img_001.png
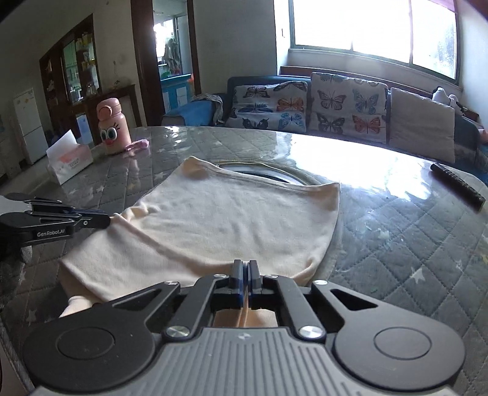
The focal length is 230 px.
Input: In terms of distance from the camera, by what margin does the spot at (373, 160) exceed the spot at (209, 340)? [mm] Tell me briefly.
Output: I'd say 371 mm.
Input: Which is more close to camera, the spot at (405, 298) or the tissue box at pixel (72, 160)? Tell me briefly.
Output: Going with the spot at (405, 298).
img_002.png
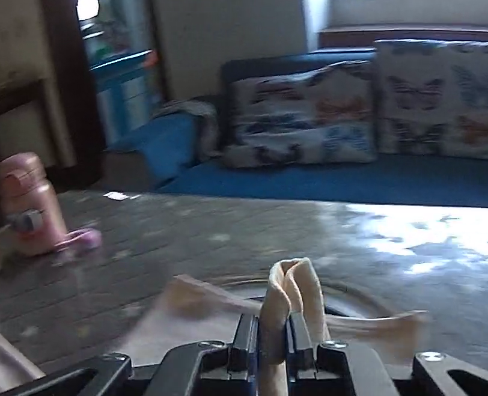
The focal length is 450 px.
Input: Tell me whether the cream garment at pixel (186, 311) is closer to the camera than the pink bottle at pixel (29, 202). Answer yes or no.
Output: yes
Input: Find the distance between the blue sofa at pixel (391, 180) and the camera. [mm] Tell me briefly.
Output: The depth is 1485 mm.
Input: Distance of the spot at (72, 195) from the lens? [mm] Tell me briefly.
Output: Roughly 838 mm from the viewpoint.
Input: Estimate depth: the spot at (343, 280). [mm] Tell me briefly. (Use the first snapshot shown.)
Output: Somewhere near 210 mm.
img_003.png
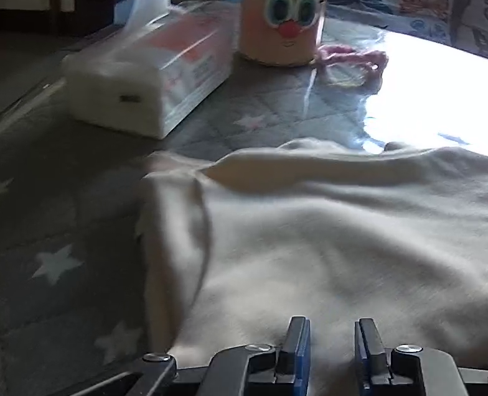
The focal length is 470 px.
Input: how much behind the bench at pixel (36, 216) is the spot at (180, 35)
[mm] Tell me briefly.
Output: by 75 mm
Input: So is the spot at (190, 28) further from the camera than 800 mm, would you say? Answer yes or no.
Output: no
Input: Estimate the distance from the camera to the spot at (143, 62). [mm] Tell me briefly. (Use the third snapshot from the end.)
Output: 2063 mm from the camera.
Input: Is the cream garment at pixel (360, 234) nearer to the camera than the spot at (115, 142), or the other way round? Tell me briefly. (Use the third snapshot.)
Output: The cream garment at pixel (360, 234) is in front.
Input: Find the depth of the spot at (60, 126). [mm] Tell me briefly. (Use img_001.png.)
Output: Looks like 2991 mm.
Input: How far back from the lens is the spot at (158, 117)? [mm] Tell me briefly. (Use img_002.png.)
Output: Close to 1843 mm.
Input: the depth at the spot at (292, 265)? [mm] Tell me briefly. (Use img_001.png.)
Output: That's 230 mm.
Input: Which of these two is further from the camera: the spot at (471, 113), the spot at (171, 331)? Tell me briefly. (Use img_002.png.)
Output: The spot at (471, 113) is more distant.
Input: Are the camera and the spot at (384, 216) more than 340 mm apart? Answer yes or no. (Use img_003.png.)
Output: no
